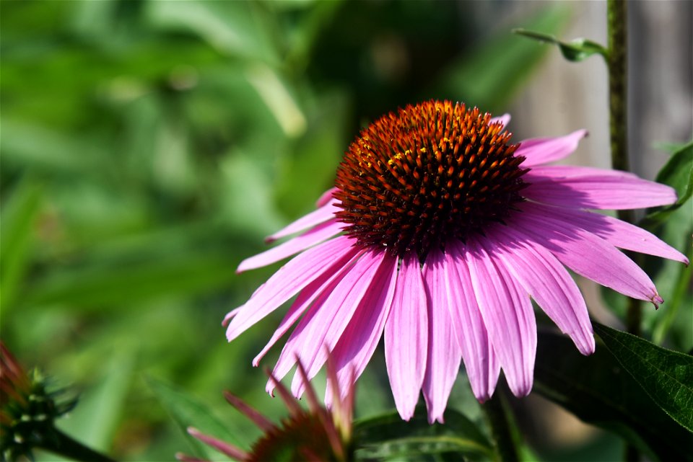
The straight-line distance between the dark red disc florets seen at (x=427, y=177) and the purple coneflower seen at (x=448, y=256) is 2 cm.
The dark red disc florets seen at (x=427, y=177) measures 4 cm across.
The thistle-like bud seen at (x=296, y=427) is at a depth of 19 cm.
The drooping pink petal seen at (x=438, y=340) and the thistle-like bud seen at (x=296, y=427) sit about 3 cm from each other.
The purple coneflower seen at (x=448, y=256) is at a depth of 21 cm.
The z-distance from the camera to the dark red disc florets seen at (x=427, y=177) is 23 cm.
